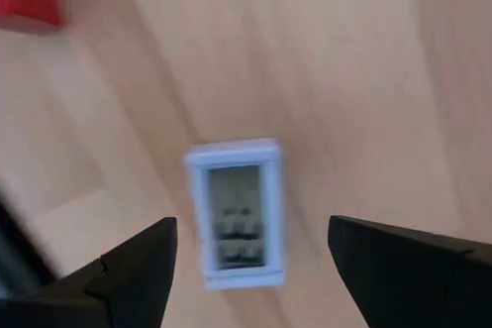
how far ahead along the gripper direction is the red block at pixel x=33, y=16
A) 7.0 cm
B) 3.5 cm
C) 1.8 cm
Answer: C
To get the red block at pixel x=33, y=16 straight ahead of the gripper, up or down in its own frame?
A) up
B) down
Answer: A
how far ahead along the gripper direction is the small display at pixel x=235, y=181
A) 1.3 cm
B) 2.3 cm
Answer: B
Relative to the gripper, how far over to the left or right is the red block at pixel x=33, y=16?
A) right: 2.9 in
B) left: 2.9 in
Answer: B
